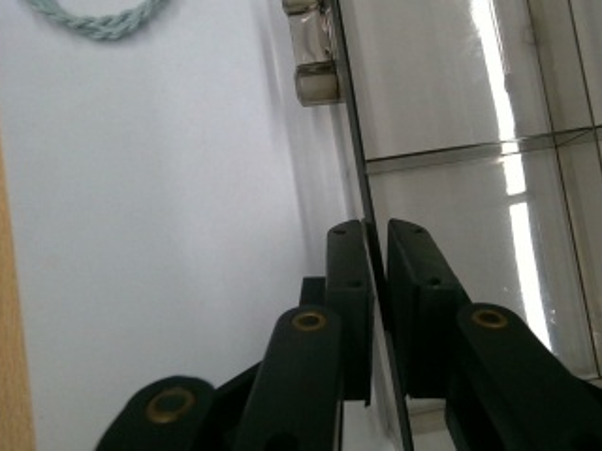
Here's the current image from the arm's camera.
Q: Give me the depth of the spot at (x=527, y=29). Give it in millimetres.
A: 125 mm
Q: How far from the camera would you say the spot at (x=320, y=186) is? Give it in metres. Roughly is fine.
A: 0.12 m
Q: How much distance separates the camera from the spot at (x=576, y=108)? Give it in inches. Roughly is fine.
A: 5 in
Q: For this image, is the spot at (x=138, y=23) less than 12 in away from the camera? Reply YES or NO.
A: YES
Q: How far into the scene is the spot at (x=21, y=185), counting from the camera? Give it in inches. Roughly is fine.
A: 5 in
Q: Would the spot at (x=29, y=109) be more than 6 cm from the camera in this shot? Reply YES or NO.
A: YES
